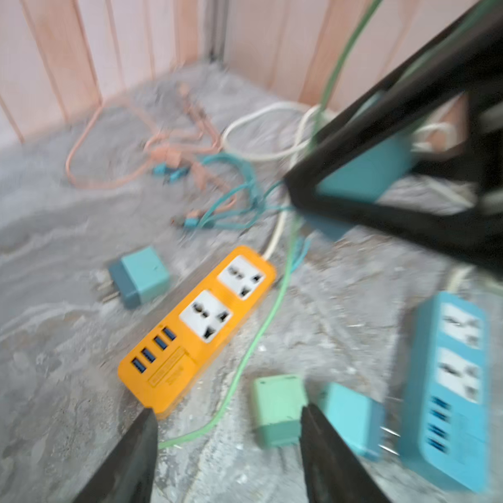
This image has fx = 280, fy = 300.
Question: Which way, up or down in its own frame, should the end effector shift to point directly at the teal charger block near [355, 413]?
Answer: down

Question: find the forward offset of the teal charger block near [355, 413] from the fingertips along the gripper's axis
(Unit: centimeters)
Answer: 8.0 cm

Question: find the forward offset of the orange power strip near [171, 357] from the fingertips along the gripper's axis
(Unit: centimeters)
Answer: 9.9 cm

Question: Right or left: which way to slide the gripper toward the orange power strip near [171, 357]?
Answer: left

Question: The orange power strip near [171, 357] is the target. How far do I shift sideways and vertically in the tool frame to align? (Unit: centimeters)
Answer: 4.5 cm left / 7.4 cm down

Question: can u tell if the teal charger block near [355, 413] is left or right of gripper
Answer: right

